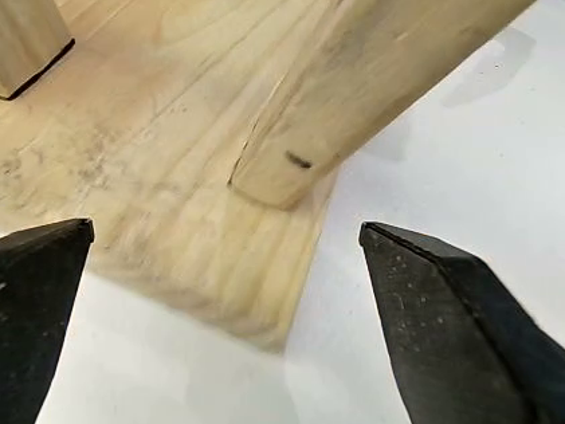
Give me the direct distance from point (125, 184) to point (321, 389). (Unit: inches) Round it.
4 in.
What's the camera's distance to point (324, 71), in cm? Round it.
9 cm.
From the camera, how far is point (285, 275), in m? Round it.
0.13 m.
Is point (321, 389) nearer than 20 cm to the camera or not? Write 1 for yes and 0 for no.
1
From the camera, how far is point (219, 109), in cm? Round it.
16 cm.
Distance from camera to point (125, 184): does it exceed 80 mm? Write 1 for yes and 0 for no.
1
